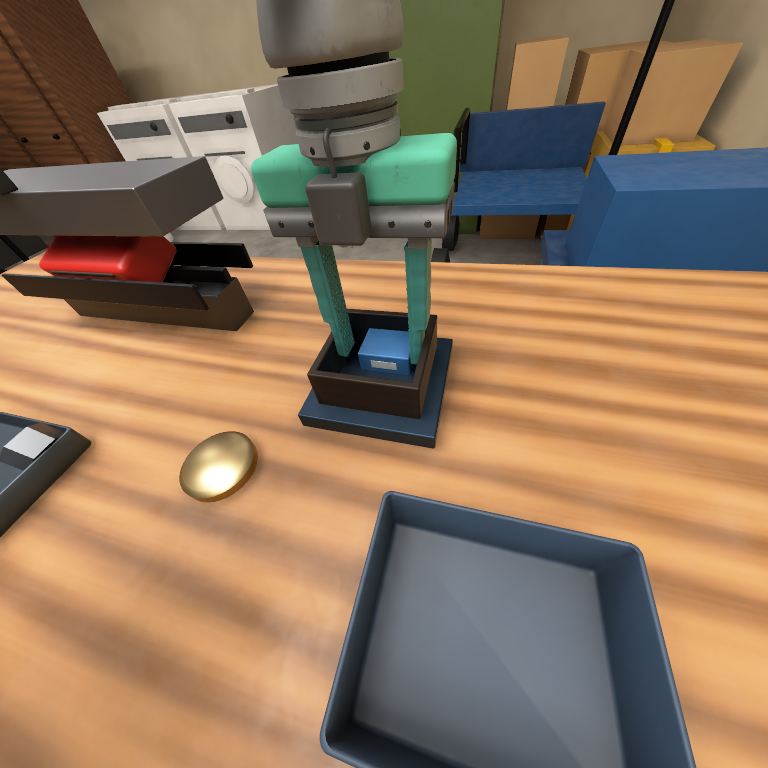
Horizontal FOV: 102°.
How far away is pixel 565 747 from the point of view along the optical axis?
164mm

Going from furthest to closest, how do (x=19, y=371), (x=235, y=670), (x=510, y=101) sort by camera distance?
(x=510, y=101), (x=19, y=371), (x=235, y=670)

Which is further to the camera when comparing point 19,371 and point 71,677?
point 19,371

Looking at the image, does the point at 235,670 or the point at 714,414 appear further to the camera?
the point at 714,414

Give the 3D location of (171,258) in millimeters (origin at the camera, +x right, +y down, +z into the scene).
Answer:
(-297, -175, 430)

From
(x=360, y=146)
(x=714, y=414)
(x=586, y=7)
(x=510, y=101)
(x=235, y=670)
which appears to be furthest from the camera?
(x=586, y=7)

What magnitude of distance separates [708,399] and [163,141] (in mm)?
3806

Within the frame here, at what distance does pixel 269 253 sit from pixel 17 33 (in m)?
2.171

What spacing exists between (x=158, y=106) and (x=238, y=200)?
2.563 feet

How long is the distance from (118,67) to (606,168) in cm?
497.5

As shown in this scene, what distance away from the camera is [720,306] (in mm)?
382

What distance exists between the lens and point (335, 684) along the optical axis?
0.147 metres

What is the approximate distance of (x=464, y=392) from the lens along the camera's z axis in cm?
33.4

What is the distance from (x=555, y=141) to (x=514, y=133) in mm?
234

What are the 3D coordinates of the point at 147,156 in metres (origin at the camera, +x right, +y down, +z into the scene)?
(-2.113, -2.033, 2.749)

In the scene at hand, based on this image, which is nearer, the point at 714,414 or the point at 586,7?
the point at 714,414

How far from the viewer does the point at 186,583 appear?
23.7cm

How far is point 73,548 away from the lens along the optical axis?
26.4 cm

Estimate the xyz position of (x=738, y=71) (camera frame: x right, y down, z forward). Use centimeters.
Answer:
(161.7, -142.5, 140.3)

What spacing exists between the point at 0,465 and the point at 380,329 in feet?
1.418

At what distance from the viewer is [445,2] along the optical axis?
5.399 feet

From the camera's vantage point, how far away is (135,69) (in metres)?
3.229

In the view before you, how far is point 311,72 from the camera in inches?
6.04
